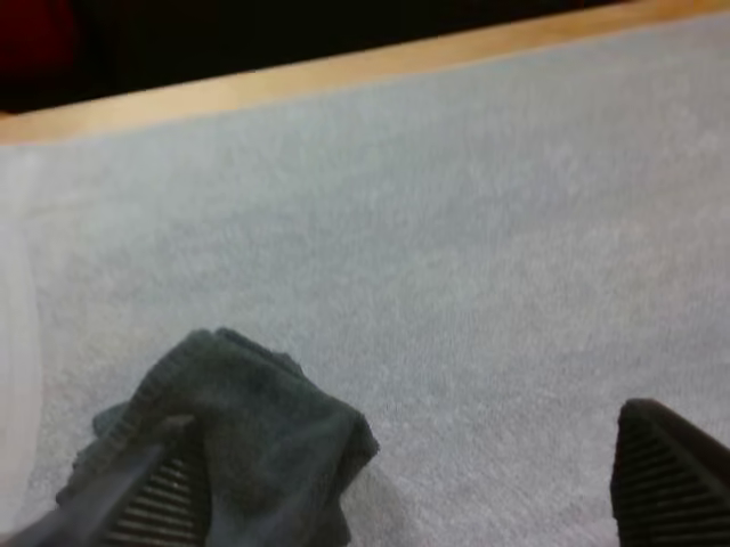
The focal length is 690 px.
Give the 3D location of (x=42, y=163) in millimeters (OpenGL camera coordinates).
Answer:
(-322, 118, -671)

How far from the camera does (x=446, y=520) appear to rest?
452 millimetres

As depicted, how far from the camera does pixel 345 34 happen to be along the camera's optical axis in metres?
1.162

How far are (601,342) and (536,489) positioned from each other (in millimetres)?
131

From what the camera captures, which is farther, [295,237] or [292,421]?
[295,237]

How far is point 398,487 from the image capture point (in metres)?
0.467

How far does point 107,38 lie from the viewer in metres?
1.204

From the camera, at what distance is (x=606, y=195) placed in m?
0.621

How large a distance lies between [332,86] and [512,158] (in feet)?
0.695

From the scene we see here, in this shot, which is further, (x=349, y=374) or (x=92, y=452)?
(x=349, y=374)

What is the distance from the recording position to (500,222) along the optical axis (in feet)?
1.991

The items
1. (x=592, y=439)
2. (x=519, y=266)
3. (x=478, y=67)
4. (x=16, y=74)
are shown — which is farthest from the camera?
(x=16, y=74)

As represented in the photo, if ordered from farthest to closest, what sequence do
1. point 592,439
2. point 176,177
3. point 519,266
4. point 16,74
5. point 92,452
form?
point 16,74 → point 176,177 → point 519,266 → point 592,439 → point 92,452

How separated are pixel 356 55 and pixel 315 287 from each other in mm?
324

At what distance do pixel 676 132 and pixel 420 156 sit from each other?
245 millimetres

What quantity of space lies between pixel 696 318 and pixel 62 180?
56.8 cm

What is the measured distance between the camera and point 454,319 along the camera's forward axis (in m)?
0.547

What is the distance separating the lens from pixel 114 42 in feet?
3.965

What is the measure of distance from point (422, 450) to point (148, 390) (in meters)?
0.186

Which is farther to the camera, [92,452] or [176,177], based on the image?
[176,177]

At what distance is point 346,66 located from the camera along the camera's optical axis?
0.754 metres

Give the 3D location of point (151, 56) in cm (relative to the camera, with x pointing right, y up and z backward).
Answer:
(-39.5, 39.9, -121.6)

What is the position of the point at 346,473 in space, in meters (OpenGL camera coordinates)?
(-0.020, -0.115, -0.426)
